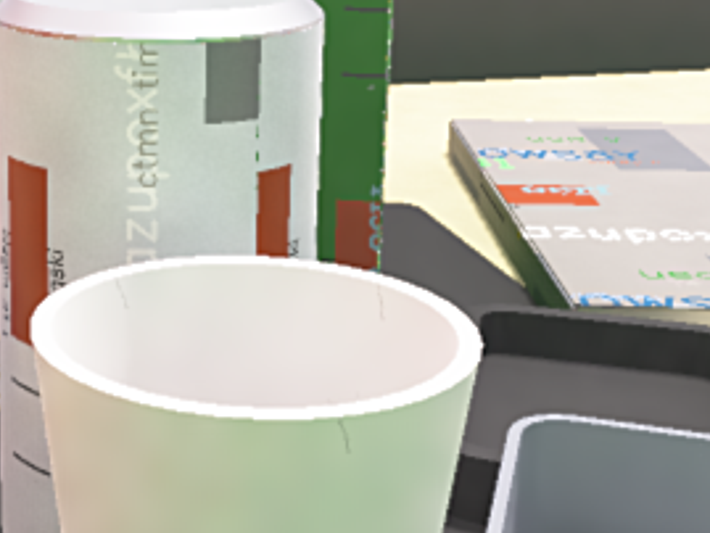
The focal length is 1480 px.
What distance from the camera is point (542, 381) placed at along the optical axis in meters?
0.427

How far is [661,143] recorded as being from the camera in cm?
64.3

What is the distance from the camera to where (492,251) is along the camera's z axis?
1.792 ft

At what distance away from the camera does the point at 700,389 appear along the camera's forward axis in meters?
0.429
